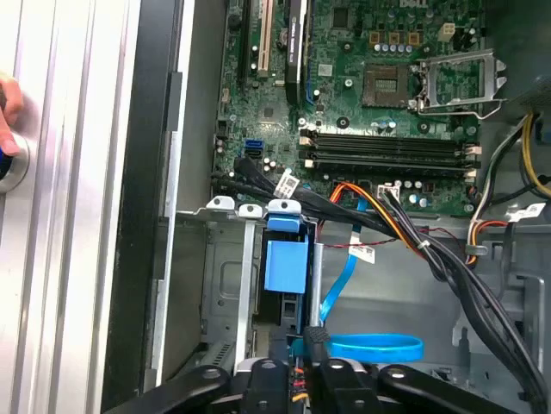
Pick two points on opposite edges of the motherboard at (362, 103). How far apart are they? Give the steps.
Real span ≈ 23.5 cm
Edges: (220, 97), (478, 108)
Span in the image = √((478 - 220)² + (108 - 97)²) = 258 px
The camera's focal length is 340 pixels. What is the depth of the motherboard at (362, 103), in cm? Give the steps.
Distance = focal length × real span / span in the image = 340 × 23.5 / 258 = 31.0 cm
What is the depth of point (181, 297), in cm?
26.3
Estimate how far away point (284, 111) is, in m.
0.327
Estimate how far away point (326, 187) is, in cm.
32.0
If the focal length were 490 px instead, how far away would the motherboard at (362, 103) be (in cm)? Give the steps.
Distance = focal length × real span / span in the image = 490 × 23.5 / 258 = 44.6 cm
